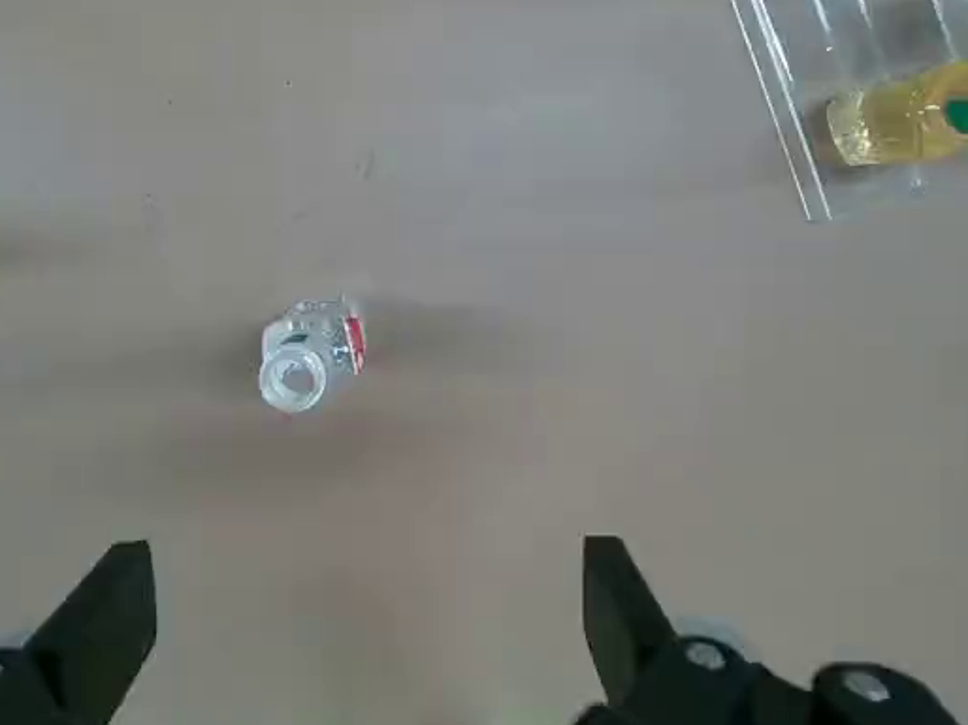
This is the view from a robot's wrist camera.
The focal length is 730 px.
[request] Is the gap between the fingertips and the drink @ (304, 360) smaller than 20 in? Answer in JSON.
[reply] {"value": true}
